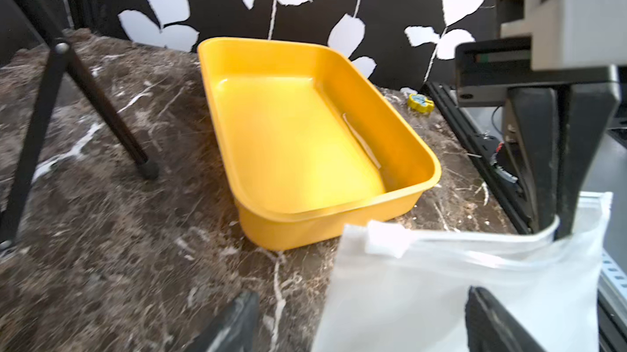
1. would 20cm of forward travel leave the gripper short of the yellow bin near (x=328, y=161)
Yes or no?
Yes.
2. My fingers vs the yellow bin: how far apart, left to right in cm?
4.2cm to the left.
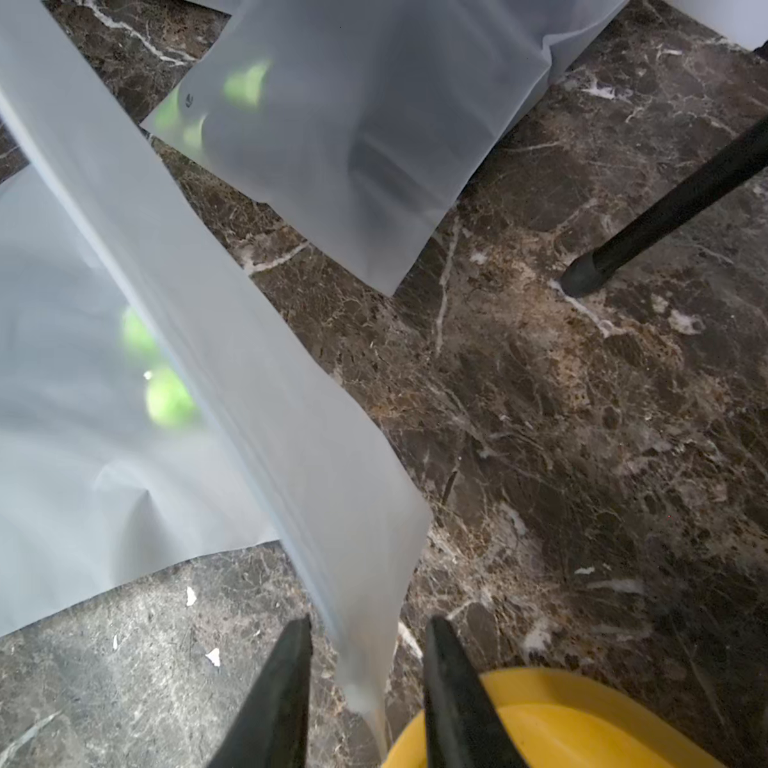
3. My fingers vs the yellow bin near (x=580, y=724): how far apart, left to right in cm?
6.1cm to the right.
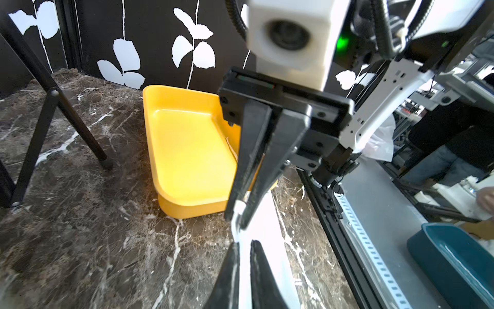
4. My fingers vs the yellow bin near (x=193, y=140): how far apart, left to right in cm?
13.4cm to the left.
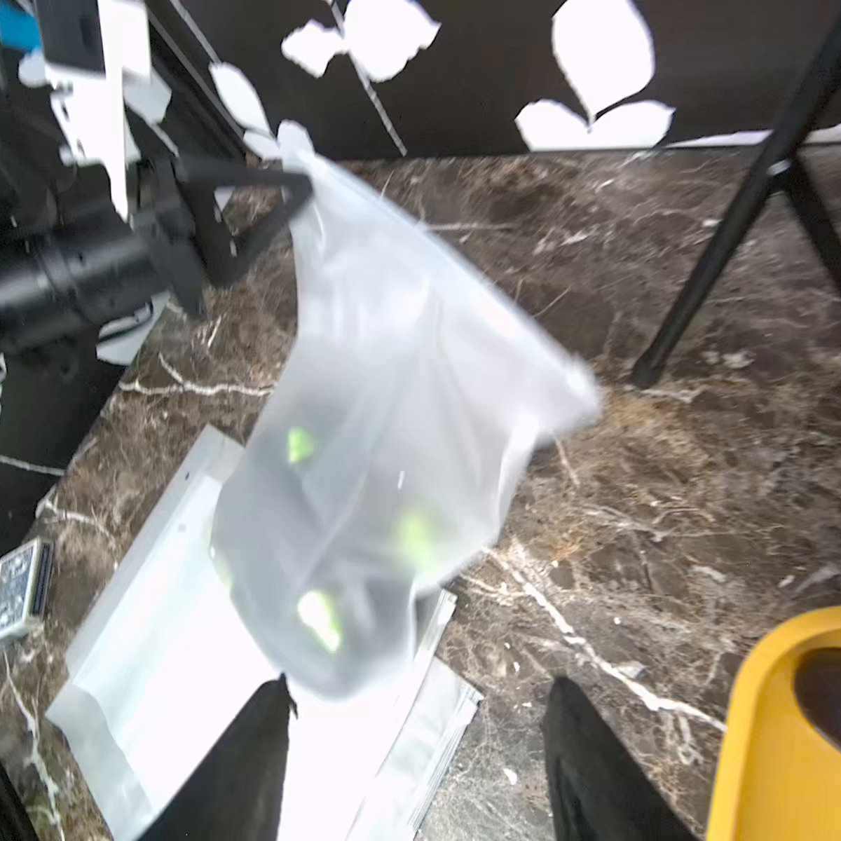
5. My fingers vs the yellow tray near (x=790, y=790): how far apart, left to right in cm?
18.0cm to the right.
